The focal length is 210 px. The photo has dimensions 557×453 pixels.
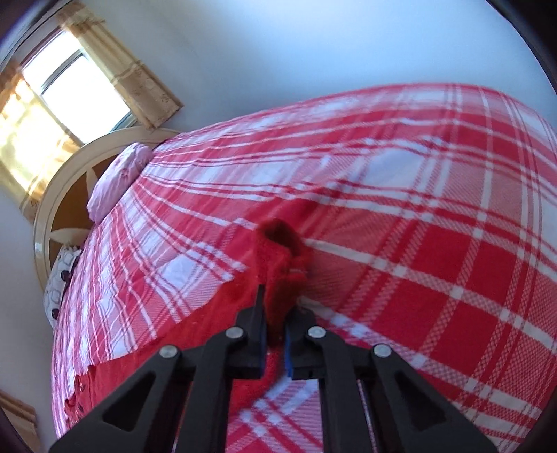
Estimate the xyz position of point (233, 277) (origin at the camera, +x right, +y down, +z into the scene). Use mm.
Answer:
(-39, 39, 208)

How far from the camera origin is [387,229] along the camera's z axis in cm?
14.9

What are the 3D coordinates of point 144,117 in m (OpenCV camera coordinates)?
(-0.966, -0.910, 1.211)

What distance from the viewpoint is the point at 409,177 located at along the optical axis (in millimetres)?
159

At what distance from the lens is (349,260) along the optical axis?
15.2 cm

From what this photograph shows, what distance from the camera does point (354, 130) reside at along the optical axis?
0.25m

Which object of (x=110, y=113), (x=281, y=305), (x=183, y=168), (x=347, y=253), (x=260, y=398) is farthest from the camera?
(x=110, y=113)

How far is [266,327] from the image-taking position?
0.09m

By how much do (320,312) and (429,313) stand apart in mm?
76

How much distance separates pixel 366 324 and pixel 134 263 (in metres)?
0.43

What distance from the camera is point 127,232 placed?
0.52 meters

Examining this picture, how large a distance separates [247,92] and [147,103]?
2.601 ft

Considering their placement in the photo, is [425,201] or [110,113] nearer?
[425,201]

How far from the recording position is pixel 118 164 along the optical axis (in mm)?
1022

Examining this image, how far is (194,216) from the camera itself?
348mm

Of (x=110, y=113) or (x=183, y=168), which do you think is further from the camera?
(x=110, y=113)

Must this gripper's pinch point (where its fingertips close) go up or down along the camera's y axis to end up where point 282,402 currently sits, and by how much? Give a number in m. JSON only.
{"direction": "down", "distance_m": 0.073}

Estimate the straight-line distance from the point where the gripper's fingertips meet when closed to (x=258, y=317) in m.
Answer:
0.04

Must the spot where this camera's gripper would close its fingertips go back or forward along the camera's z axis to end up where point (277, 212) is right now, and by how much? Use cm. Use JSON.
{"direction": "forward", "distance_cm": 10.0}

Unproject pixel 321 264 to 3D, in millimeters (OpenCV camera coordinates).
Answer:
(38, 21, 164)

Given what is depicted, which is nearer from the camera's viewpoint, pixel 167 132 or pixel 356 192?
pixel 356 192

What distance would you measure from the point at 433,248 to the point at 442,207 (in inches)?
1.56

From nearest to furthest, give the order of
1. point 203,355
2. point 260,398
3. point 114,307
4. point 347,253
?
point 203,355
point 260,398
point 347,253
point 114,307

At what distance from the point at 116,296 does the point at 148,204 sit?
30.3cm

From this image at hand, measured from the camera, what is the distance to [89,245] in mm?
886

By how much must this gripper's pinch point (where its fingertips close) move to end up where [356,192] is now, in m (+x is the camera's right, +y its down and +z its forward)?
(0.077, -0.079, 0.055)
